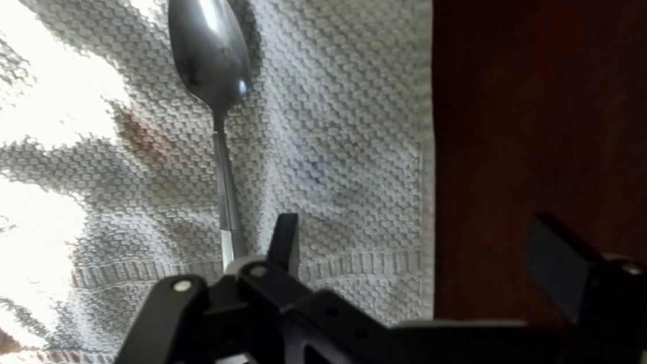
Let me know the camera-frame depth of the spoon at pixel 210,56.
0.180 m.
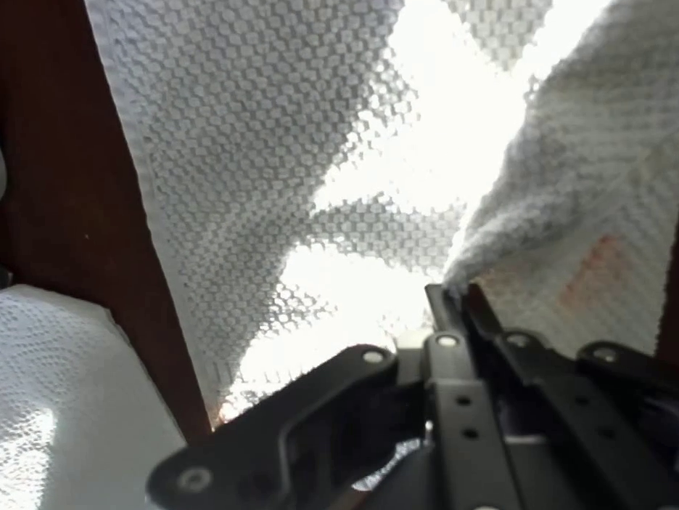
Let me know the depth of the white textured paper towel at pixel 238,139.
0.198 m.
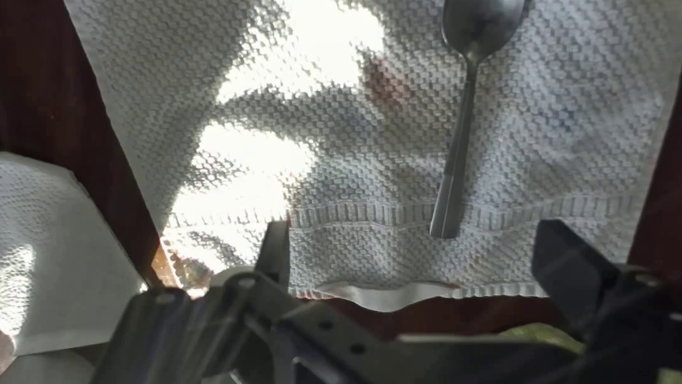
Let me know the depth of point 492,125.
0.239 m.
